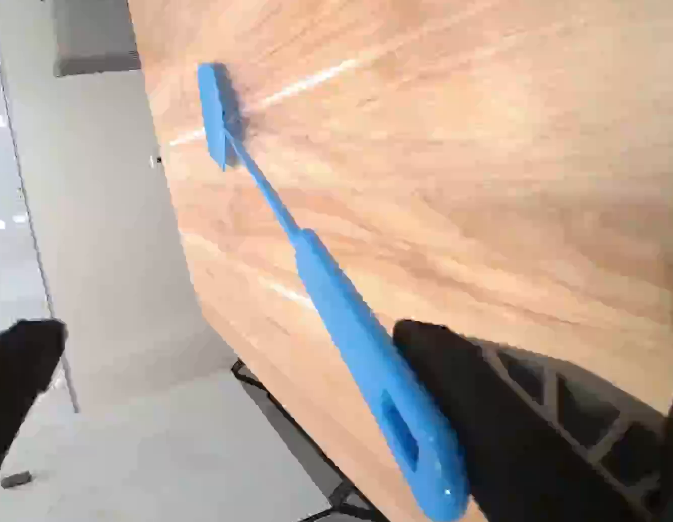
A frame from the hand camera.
**Question:** Estimate the real-world distance between the spot at pixel (452, 422) and the spot at pixel (500, 74).
**Answer:** 0.13 m

**Question:** What's the camera depth reading for the spot at pixel (155, 183)?
**Answer:** 2.55 m

**Question:** From where this photo was taken, how far away is the spot at pixel (172, 392)?
**Answer:** 2.52 m

**Question:** Give me the depth of the spot at pixel (104, 426).
**Answer:** 2.24 m

